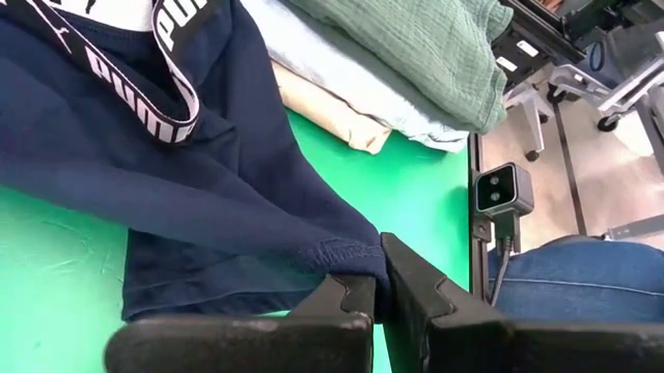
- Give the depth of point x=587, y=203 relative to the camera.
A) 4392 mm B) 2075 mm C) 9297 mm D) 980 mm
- B
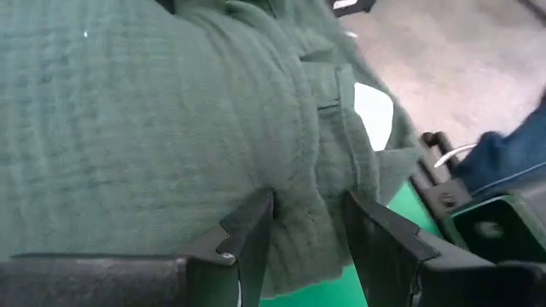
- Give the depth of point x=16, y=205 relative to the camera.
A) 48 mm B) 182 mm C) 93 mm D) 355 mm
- C
